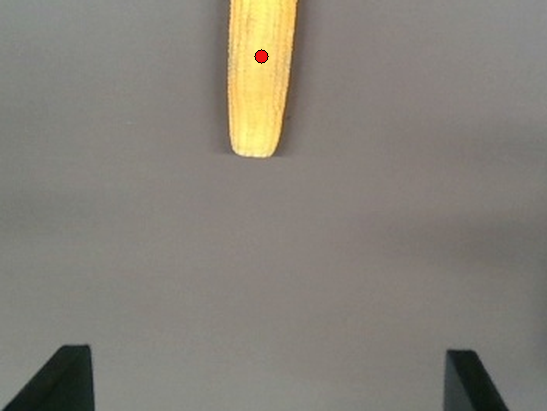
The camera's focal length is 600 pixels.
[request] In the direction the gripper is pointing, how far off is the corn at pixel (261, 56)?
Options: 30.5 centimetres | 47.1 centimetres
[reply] 30.5 centimetres
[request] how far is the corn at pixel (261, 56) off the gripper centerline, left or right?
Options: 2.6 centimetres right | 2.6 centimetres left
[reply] 2.6 centimetres left
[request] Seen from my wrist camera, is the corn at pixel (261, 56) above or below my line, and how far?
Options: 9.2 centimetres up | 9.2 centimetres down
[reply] 9.2 centimetres up
